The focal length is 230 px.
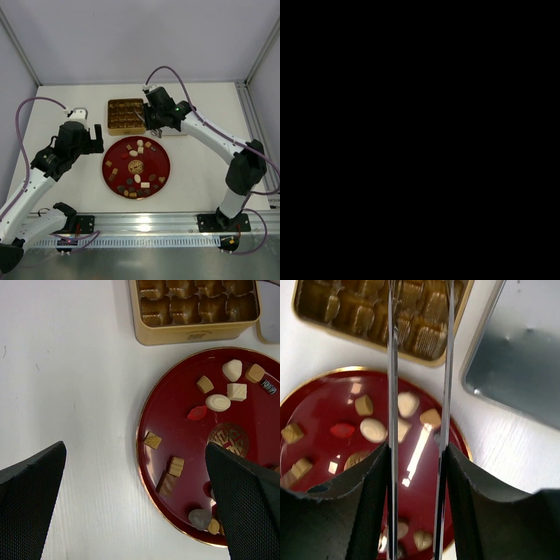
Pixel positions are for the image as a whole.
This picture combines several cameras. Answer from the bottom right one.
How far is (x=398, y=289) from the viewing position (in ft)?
0.90

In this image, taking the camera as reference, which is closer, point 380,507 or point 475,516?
point 475,516

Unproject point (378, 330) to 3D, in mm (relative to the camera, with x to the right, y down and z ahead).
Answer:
(-52, -112, 286)

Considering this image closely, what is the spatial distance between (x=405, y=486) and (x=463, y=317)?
23.8 centimetres

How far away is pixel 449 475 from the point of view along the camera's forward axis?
11.9 centimetres

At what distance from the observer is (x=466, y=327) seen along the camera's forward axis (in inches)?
11.19

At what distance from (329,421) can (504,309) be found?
27.4 centimetres

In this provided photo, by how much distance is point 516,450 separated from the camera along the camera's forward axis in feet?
0.99

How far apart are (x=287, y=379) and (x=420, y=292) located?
0.22 m

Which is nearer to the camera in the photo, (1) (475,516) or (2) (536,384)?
(1) (475,516)

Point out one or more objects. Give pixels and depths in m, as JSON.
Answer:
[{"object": "silver lid", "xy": [537, 356], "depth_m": 0.279}]

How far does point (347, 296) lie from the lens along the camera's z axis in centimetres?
27.0

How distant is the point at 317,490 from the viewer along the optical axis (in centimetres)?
7.0

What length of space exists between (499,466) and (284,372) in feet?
1.08

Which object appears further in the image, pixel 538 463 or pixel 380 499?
pixel 538 463

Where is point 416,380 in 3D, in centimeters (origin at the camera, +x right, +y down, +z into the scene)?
(-0.4, -5.2, 30.3)

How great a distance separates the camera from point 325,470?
33.8 centimetres

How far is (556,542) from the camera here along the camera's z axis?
32 millimetres
